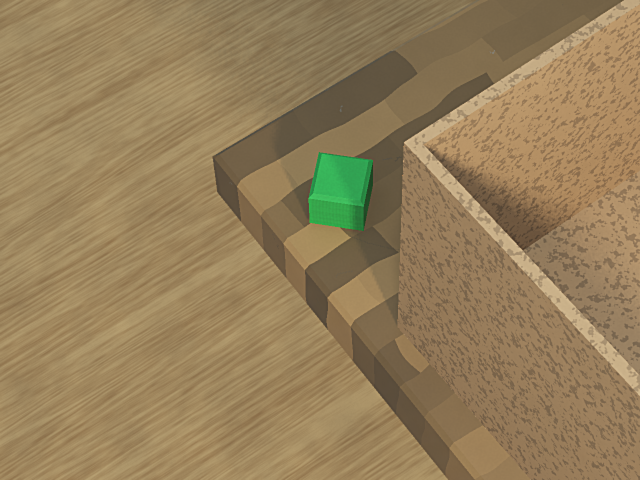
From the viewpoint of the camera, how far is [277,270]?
1648mm

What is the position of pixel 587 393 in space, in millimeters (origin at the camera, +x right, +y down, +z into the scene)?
(79, 45, 527)

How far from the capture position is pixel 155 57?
177.3cm

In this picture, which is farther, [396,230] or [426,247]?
[396,230]

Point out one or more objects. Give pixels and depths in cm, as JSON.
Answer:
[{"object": "block", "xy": [341, 191], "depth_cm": 64.9}]

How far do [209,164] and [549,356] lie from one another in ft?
3.902

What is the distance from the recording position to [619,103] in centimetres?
61.3

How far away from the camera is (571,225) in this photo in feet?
2.166

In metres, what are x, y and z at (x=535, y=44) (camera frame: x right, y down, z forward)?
(0.085, -0.077, 0.706)

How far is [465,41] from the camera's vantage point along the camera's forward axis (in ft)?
2.320

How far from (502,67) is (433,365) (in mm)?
134

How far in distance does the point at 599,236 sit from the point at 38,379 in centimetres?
101.1

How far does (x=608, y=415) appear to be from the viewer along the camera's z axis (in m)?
0.523

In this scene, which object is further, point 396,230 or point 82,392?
point 82,392

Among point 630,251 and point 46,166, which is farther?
point 46,166

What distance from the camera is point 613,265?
651mm

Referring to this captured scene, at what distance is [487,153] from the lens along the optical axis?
1.883 ft

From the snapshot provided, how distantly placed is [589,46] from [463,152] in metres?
0.052
